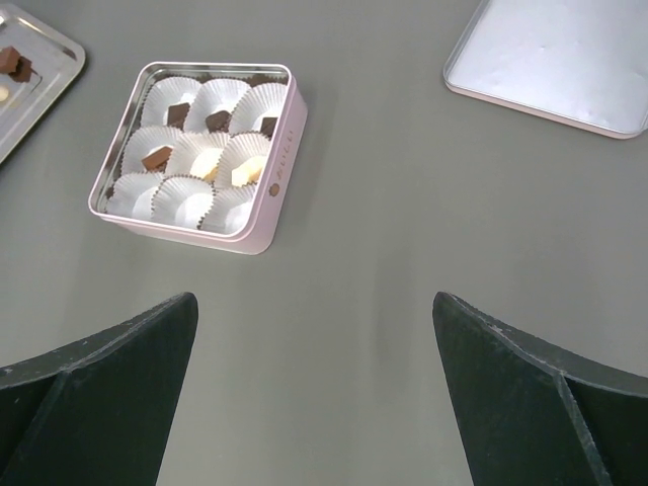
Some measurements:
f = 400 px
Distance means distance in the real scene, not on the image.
The point at x=33, y=333 lies at a distance from the point at x=635, y=224 of about 58.8 cm.
The point at x=95, y=439 lies at a distance from the point at x=619, y=184 of about 39.2 cm.
The point at x=180, y=15 lies at a distance from the point at x=164, y=343 of about 54.7 cm.
